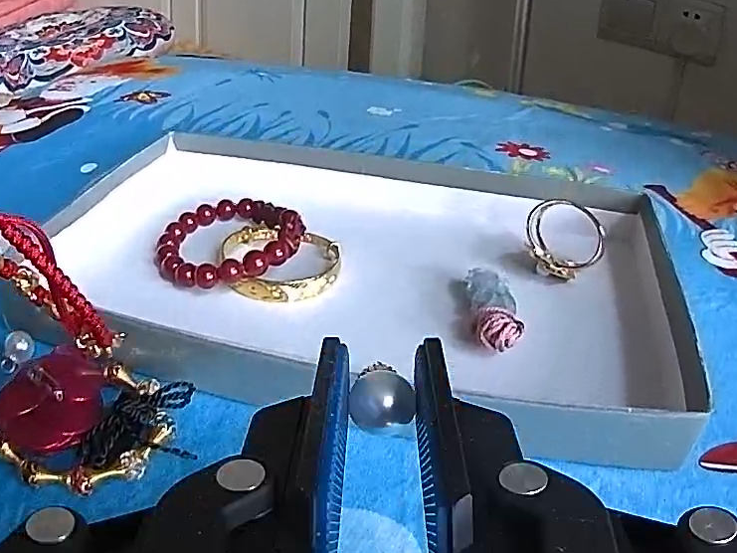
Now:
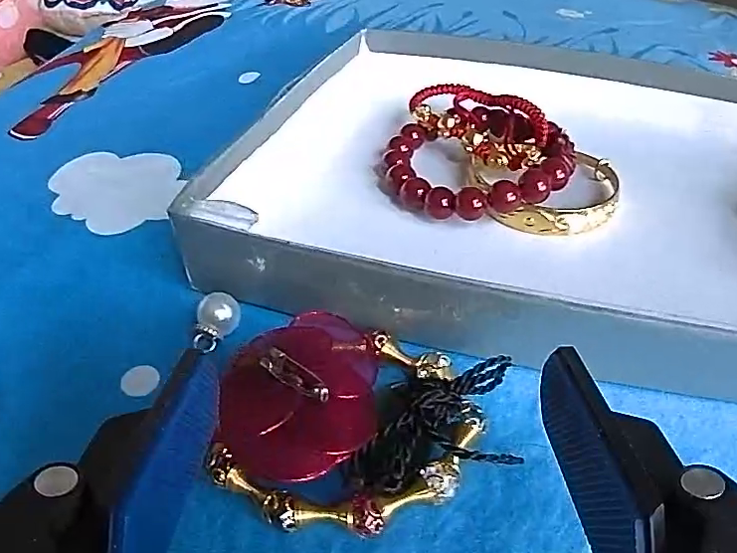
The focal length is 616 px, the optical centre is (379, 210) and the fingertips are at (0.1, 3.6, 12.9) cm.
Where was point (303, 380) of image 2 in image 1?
[51, 386]
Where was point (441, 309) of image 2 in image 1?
[162, 351]
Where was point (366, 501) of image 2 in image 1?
[80, 470]
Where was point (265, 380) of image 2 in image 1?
[29, 386]
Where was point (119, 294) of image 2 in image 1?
out of view
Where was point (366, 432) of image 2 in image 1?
[91, 425]
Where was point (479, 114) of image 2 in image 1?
[244, 205]
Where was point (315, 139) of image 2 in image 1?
[117, 222]
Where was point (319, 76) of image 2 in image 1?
[126, 171]
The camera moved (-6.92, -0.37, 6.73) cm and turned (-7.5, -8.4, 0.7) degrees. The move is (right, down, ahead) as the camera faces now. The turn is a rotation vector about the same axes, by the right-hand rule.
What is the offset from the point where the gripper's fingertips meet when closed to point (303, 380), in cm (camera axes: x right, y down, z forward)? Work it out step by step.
Same point in image 1: (51, 386)
Lens distortion: too large to triangulate
Estimated depth ≈ 14.6 cm
Right of the camera ≈ -1.9 cm
Down from the camera ≈ 4.2 cm
From the fingertips = (right, down, depth) - fingertips = (-1.9, 4.2, 14.6) - (0.1, 3.6, 12.9) = (-2.0, 0.6, 1.7) cm
Between the fingers? maybe
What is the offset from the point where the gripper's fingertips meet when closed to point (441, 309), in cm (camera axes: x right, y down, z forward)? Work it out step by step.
Same point in image 1: (162, 351)
Lens distortion: too large to triangulate
Estimated depth ≈ 16.6 cm
Right of the camera = (x - centre x) × depth / focal length = (441 - 379) × 16.6 / 616 = 1.7 cm
Down from the camera = (y - centre y) × depth / focal length = (309 - 210) × 16.6 / 616 = 2.7 cm
From the fingertips = (right, down, depth) - fingertips = (1.7, 2.7, 16.6) - (0.1, 3.6, 12.9) = (1.6, -0.9, 3.7) cm
Between the fingers? no
